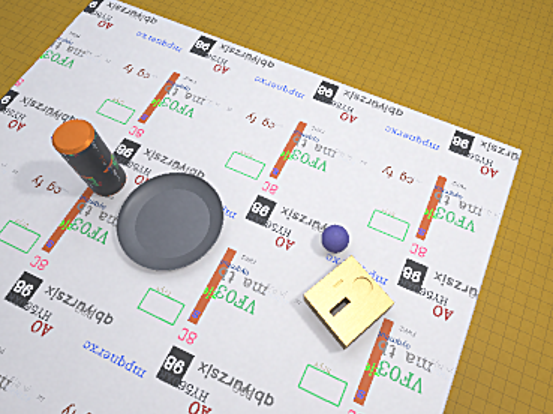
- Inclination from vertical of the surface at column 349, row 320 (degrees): 90°
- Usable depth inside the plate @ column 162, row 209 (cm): 1.3 cm
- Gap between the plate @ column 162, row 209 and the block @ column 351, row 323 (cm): 14.6 cm
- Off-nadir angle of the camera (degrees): 24°
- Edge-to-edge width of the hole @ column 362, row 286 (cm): 2.7 cm
